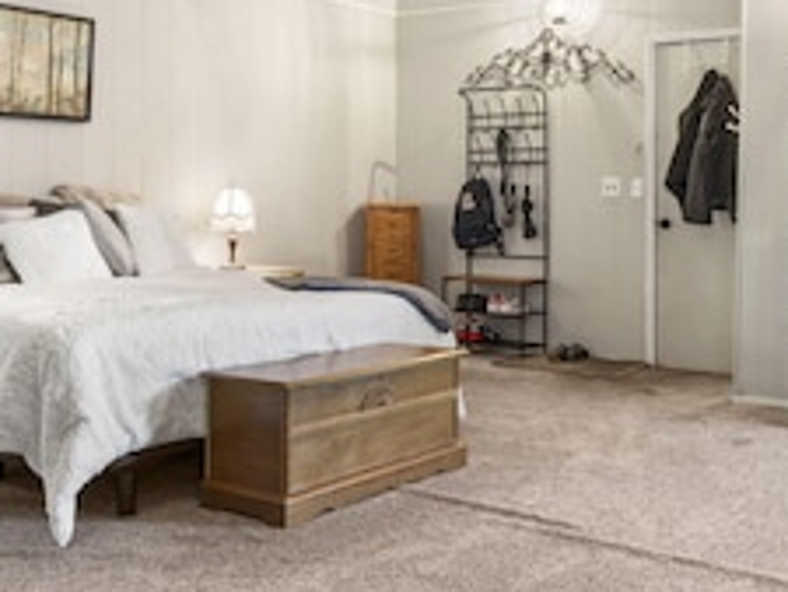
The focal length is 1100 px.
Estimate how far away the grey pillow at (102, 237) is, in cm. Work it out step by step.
Endpoints: (85, 196), (130, 276)
Physical size: about 42.7 cm
Size in the image = sqrt((130 - 85)^2 + (276 - 196)^2) = 92 px
Depth = focal length * physical size / size in the image = 1100 * 42.7 / 92 = 510.5 cm
